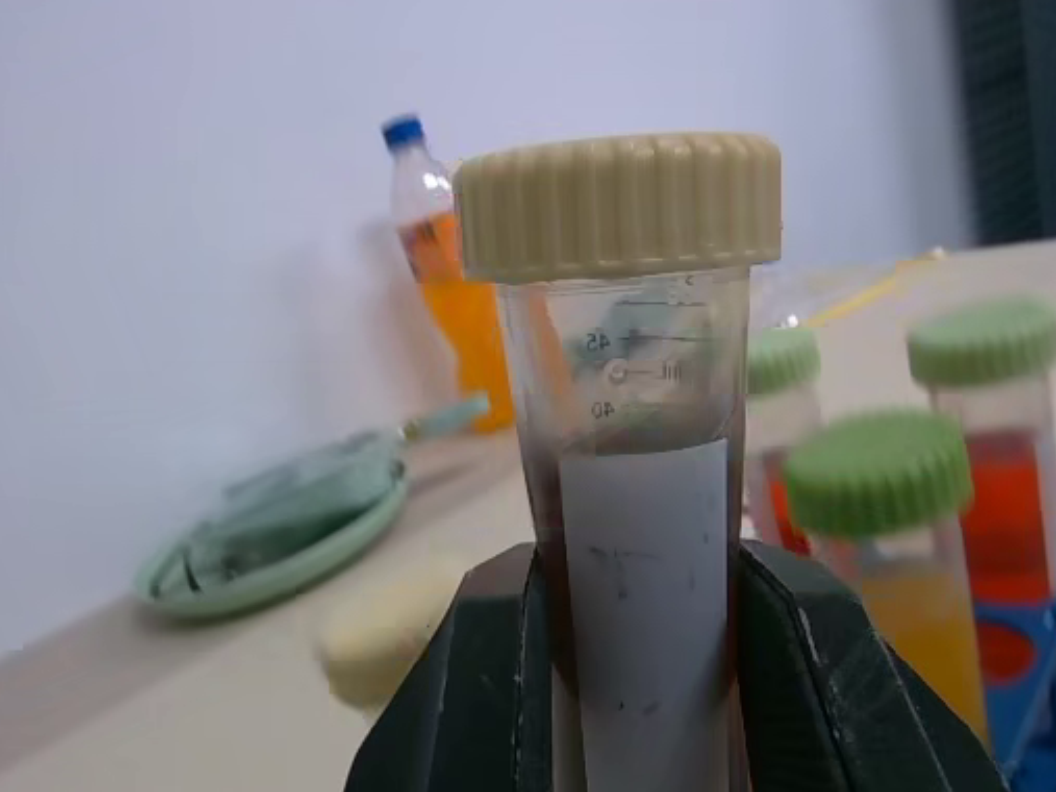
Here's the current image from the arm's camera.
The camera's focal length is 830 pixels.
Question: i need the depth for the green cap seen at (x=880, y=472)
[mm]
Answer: approximately 144 millimetres

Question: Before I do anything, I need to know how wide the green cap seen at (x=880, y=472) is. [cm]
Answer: approximately 3.1 centimetres

